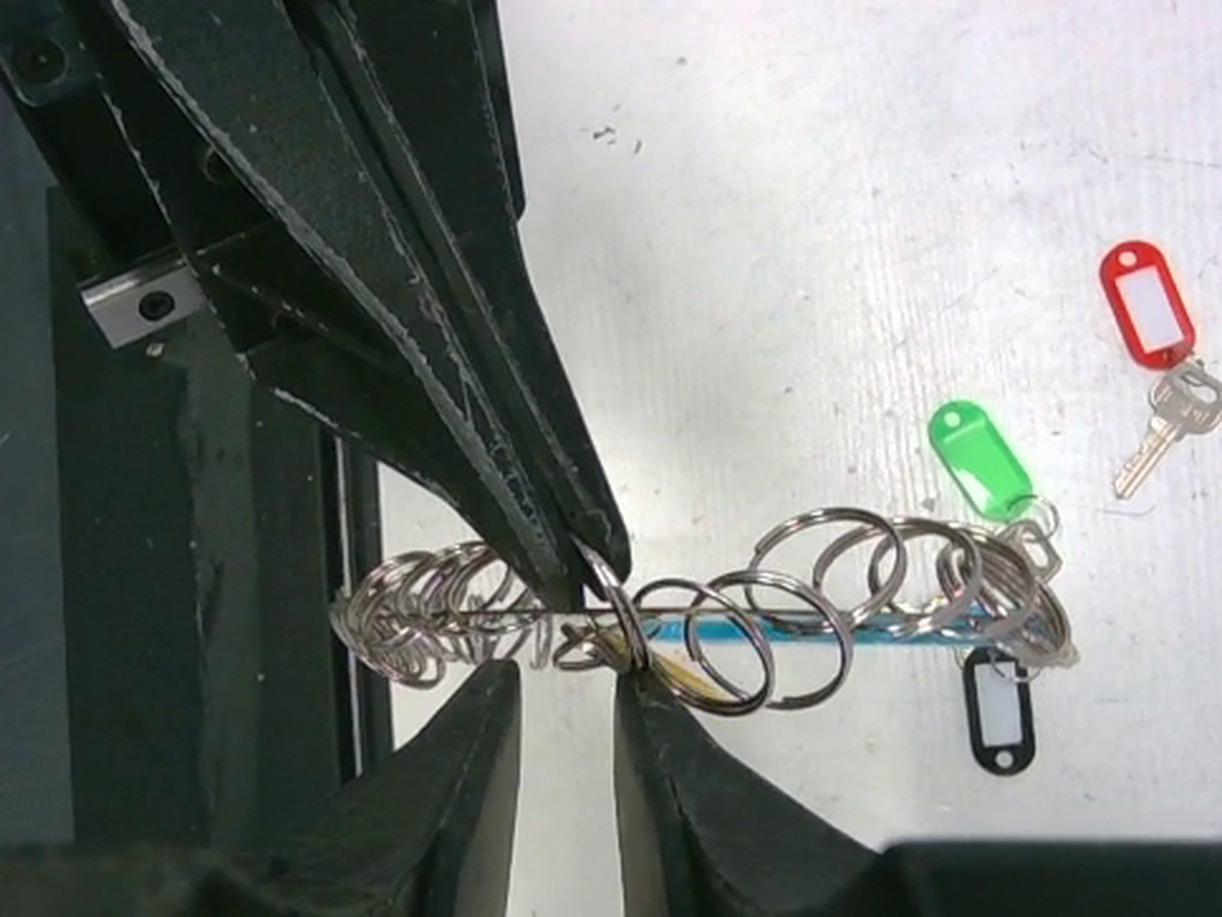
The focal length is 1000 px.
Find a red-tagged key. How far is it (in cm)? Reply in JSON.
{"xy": [1155, 324], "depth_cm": 35.8}
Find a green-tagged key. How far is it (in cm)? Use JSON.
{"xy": [970, 440], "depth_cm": 37.0}
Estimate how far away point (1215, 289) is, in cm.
35.6
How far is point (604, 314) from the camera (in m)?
0.407
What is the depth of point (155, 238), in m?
0.167
